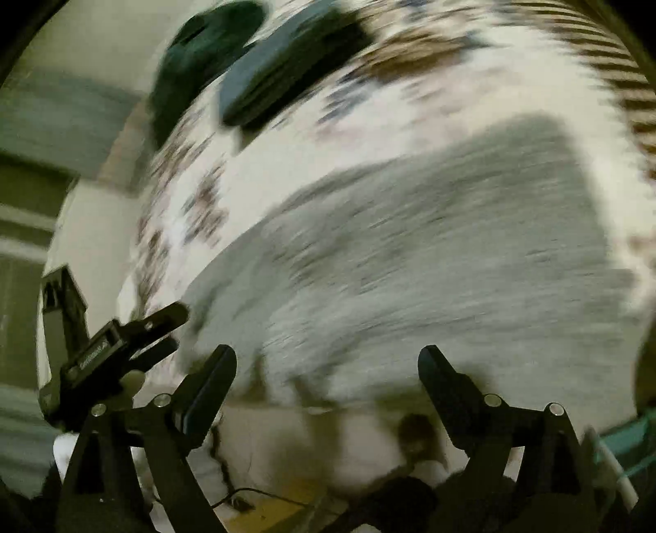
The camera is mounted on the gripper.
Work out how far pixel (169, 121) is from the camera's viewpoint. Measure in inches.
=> Pixel (169, 121) sits about 36.0 inches away.
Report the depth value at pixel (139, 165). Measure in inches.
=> Somewhere near 42.2 inches.
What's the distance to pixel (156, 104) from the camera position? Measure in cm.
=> Depth: 80.0 centimetres.
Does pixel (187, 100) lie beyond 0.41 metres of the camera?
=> Yes.
